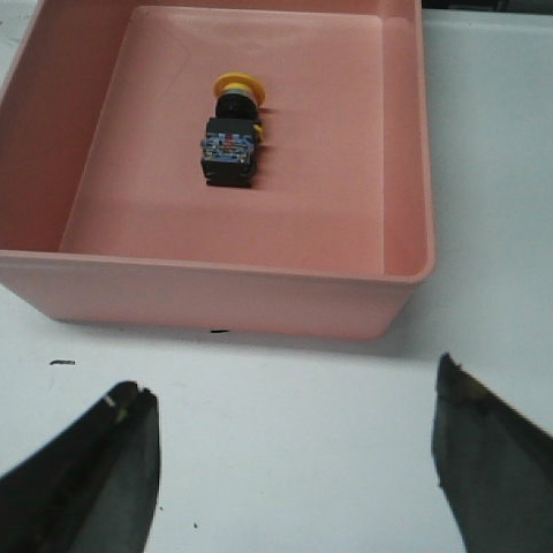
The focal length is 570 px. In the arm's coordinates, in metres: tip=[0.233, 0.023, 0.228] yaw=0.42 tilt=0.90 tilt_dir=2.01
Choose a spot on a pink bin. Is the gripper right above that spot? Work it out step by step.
Pink bin: pixel (83, 206)
Spot straight below the gripper: (303, 534)
Offset right in the image ≈ -0.147 m
Offset up in the image ≈ 0.206 m
Image right, in the arm's axes = (cos(yaw), sin(yaw)) = (cos(0.42), sin(0.42)) = (0.913, 0.408)
Image up, in the arm's axes = (-sin(yaw), cos(yaw)) = (-0.408, 0.913)
Move = offset right × image right + offset up × image up = -0.147 × (0.913, 0.408) + 0.206 × (-0.408, 0.913) = (-0.218, 0.128) m
Goal = tip + move = (0.233, 0.023) + (-0.218, 0.128) = (0.015, 0.151) m
Distance to move = √((-0.218)² + 0.128²) = 0.253 m
Lined up (within 0.02 m)? 0.253 ≥ 0.02, so no
